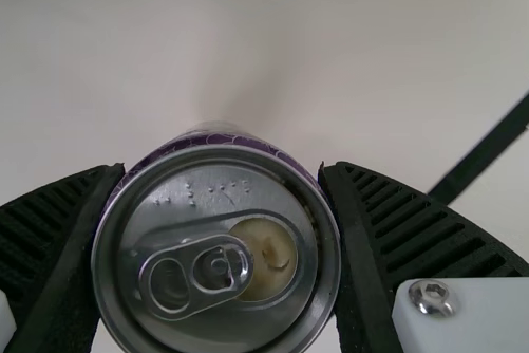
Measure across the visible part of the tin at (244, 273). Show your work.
True size: about 5.5 cm
Edges: (107, 205), (329, 316)
Size in the image = sqrt((329 - 107)^2 + (316 - 205)^2) = 248 px
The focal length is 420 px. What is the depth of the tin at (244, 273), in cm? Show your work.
Distance from the camera = focal length * true size / size in the image = 420 * 5.5 / 248 = 9.3 cm
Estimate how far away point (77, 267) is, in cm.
8.1
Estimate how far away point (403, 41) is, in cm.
30.1
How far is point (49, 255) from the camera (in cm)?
8.2
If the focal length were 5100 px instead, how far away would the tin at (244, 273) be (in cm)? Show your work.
Distance from the camera = focal length * true size / size in the image = 5100 * 5.5 / 248 = 113.1 cm
